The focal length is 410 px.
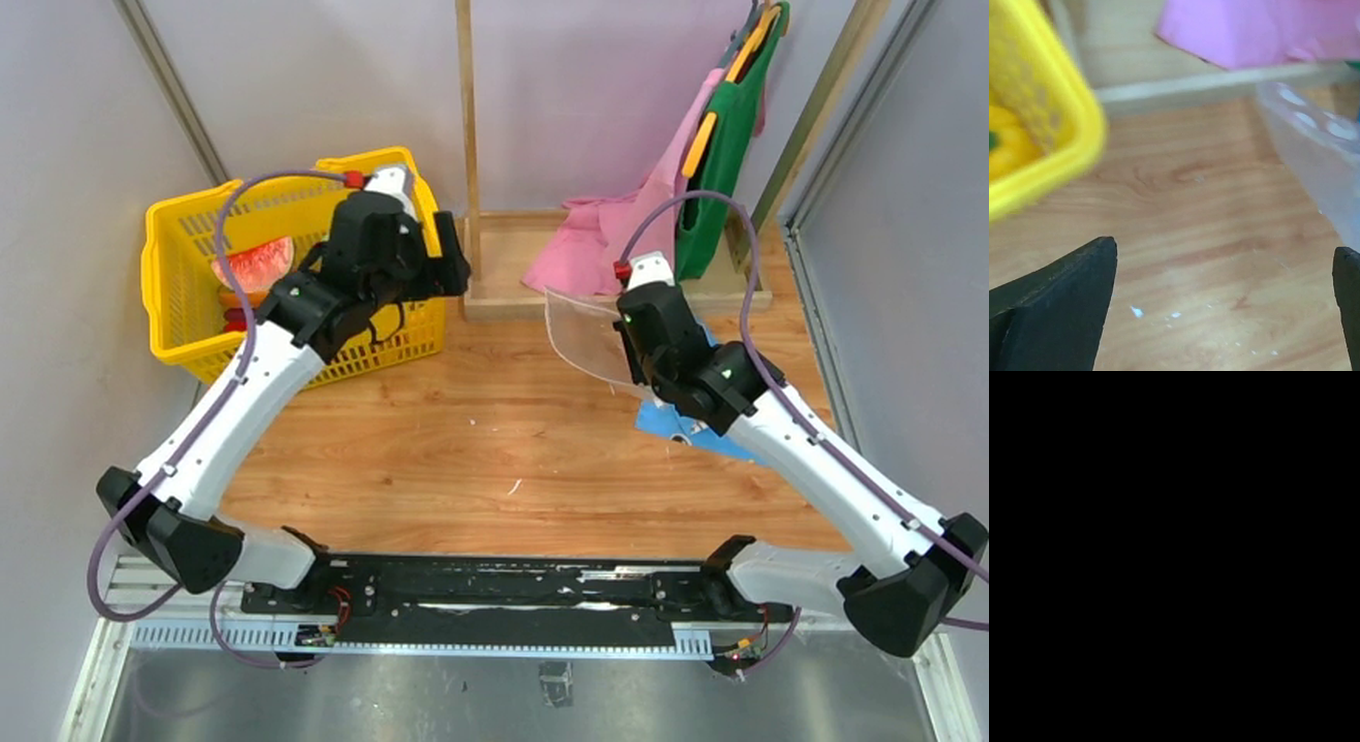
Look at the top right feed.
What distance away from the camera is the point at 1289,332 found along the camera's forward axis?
1.494 feet

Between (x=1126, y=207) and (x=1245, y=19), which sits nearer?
(x=1126, y=207)

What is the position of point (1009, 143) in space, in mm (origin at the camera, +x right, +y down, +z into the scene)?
(-124, -32, 326)

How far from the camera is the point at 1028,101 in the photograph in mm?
277

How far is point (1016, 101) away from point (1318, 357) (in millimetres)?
419

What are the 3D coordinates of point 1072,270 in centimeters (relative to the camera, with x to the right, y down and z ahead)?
(-2.8, 2.3, 11.4)

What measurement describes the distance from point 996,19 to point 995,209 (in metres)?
0.112

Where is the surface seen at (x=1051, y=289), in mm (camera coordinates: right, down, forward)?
(-29, 25, 100)

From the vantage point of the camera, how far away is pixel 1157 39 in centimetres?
47.8

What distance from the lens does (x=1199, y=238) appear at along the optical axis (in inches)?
17.85

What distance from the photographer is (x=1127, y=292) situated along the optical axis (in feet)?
1.401

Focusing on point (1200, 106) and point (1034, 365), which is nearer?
point (1034, 365)

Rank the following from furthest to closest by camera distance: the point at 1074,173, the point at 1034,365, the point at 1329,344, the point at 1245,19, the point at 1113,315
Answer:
the point at 1245,19, the point at 1329,344, the point at 1113,315, the point at 1074,173, the point at 1034,365

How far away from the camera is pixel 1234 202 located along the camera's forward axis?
1.542 ft

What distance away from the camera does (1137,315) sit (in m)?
0.425

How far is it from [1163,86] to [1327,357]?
1.206ft

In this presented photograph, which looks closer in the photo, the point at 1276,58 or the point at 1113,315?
the point at 1113,315

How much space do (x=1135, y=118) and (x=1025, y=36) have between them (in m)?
0.258

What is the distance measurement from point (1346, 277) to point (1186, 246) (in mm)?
329

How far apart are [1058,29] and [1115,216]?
191 mm

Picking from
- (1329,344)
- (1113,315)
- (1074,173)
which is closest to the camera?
(1074,173)

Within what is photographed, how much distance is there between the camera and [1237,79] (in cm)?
43.9

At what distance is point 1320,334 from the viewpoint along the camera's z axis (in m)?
0.463
